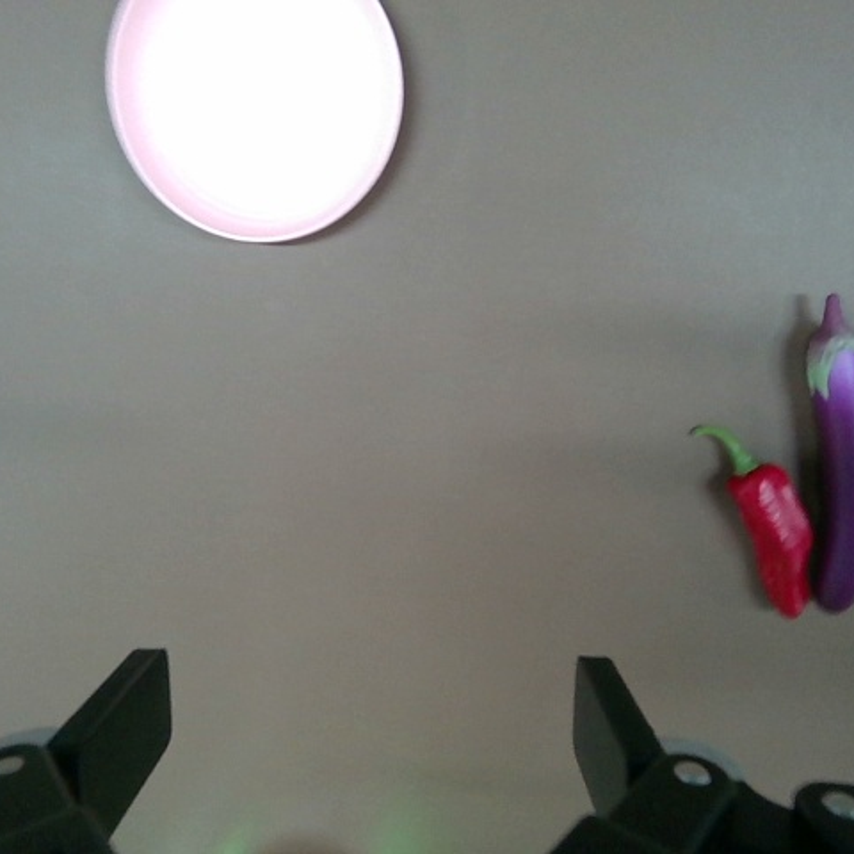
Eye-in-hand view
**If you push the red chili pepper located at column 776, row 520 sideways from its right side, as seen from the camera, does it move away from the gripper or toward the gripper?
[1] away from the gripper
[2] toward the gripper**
[2]

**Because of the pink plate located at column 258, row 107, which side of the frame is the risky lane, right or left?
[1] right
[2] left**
[2]

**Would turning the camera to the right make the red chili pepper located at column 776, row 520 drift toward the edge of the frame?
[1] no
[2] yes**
[1]

